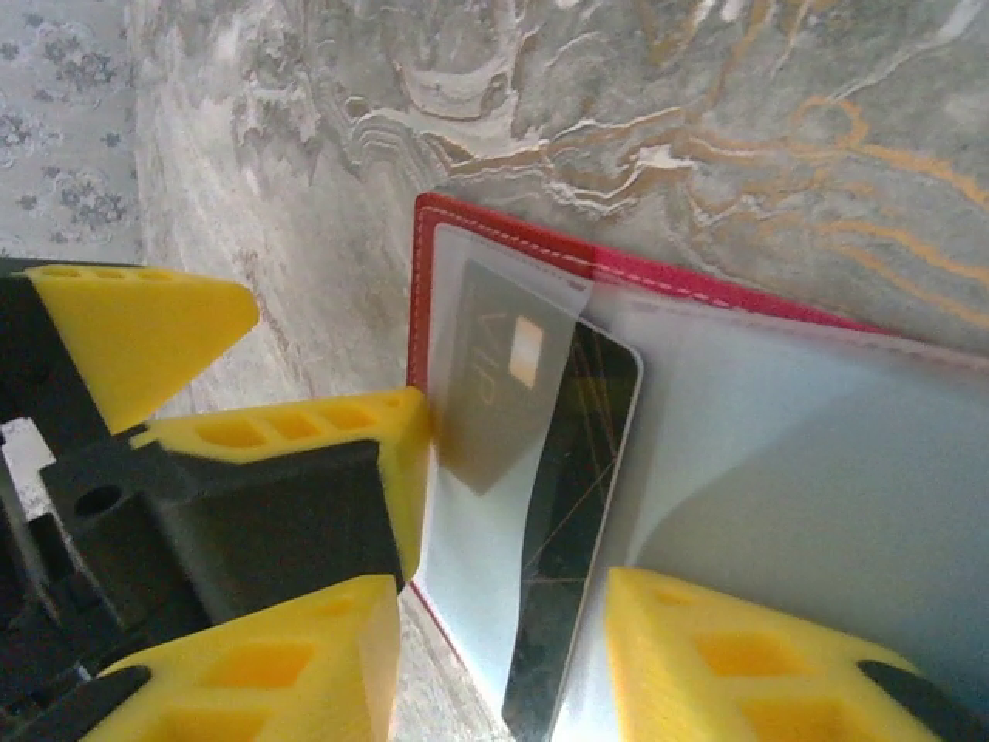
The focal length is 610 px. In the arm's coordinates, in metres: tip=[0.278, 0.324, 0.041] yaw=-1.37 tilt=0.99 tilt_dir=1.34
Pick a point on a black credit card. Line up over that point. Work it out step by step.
Black credit card: at (603, 371)
Spot straight below the gripper: (604, 564)
Error right in the image ≈ 0.001 m
Error up in the image ≈ 0.035 m
Image right, in the arm's axes = (cos(yaw), sin(yaw)) = (cos(-1.37), sin(-1.37)) = (0.199, -0.980)
Image up, in the arm's axes = (-sin(yaw), cos(yaw)) = (0.980, 0.199)
Move = error right × image right + error up × image up = 0.001 × (0.199, -0.980) + 0.035 × (0.980, 0.199) = (0.034, 0.006) m
Target = tip + move = (0.278, 0.324) + (0.034, 0.006) = (0.312, 0.330) m
Length of the move = √(0.034² + 0.006²) = 0.035 m
Lined up already (within 0.02 m)? 0.035 ≥ 0.02, so no
